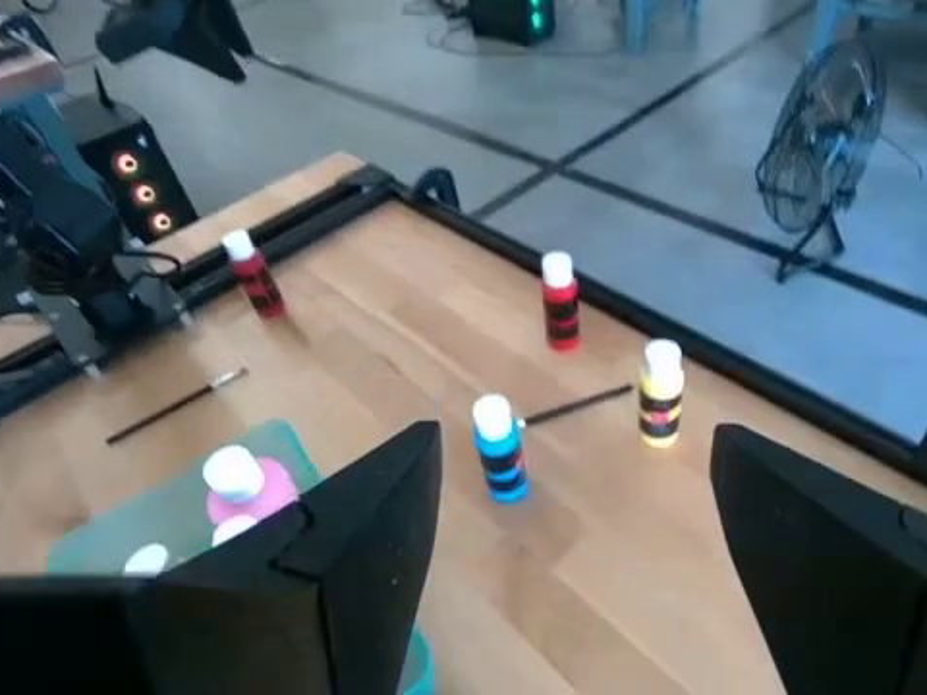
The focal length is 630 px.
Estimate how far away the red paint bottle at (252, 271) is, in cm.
68.3
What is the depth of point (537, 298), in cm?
68.5
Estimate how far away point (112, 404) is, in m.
0.640
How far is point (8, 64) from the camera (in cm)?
153.4
